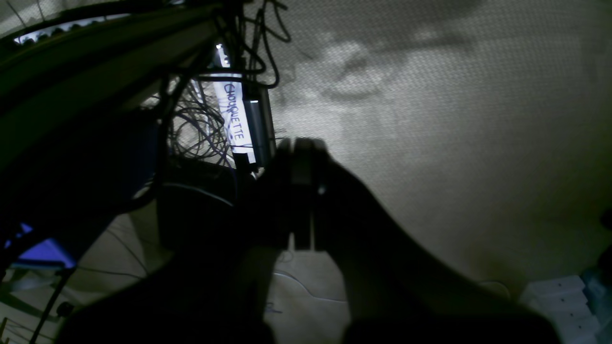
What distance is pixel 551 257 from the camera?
102.0 cm

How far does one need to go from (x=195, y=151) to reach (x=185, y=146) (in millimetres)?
27

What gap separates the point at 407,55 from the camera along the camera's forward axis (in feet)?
2.035

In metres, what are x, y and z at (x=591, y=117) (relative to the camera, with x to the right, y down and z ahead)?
(0.785, -0.151, 0.708)

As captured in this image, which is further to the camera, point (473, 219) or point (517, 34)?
point (473, 219)

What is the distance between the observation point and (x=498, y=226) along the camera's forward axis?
92.3 centimetres

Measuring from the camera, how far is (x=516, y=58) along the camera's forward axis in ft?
2.055

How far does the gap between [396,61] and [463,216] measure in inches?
23.25

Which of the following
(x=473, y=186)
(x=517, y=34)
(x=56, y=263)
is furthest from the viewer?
(x=473, y=186)

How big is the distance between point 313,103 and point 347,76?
0.107 m

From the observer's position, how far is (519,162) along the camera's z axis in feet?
2.564

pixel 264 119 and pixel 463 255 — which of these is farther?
pixel 463 255

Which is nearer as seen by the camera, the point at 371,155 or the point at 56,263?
the point at 56,263

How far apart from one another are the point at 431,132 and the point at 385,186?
0.686 feet

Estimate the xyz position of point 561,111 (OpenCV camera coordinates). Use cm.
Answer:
(68.8, -16.6, 69.8)

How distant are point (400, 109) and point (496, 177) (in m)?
0.405

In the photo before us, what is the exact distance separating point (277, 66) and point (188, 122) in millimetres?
259

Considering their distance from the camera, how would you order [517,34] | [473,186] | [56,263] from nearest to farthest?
[56,263] < [517,34] < [473,186]

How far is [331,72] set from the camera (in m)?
0.641

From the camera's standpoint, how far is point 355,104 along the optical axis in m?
0.685

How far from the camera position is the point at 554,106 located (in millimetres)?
690

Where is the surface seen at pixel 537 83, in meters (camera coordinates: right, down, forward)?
(0.586, -0.225, 0.659)

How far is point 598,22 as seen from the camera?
1.923ft
